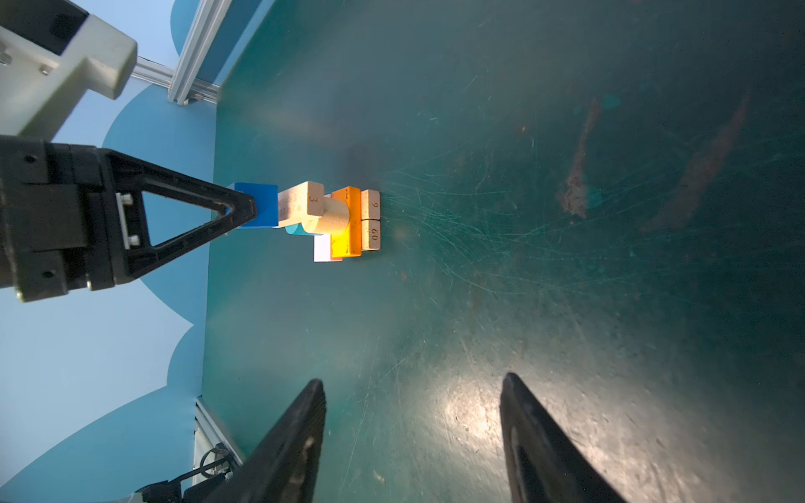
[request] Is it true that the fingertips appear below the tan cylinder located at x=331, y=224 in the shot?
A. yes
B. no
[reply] A.
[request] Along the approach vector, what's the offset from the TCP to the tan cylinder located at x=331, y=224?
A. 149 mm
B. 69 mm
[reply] A.
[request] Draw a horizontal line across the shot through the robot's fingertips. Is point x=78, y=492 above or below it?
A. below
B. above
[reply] A.
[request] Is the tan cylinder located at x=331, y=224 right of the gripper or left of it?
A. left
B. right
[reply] A.
